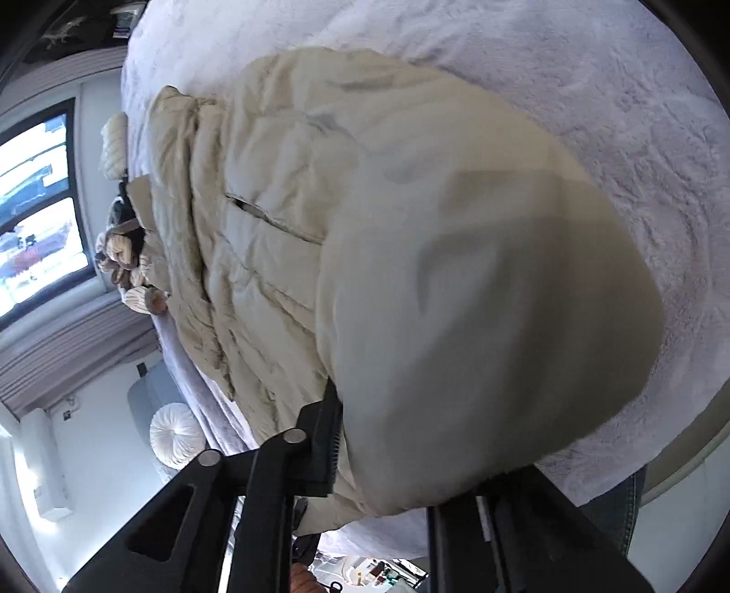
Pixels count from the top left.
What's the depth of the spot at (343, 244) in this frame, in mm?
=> Roughly 88 mm
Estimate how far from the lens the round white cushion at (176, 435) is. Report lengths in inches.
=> Roughly 45.0 in
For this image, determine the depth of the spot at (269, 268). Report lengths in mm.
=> Roughly 143 mm
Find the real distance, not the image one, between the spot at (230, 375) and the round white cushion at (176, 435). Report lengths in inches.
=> Roughly 46.2 in
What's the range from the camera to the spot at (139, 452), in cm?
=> Roughly 123.3 cm
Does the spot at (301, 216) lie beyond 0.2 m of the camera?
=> No
